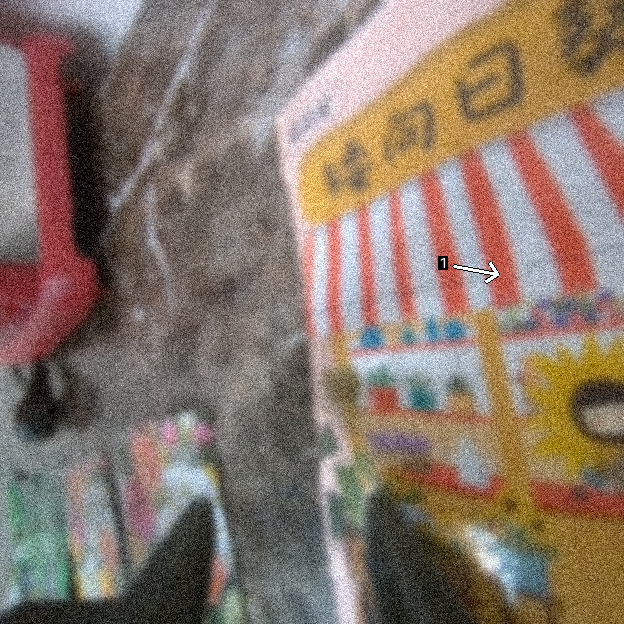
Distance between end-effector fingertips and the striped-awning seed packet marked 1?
0.075m
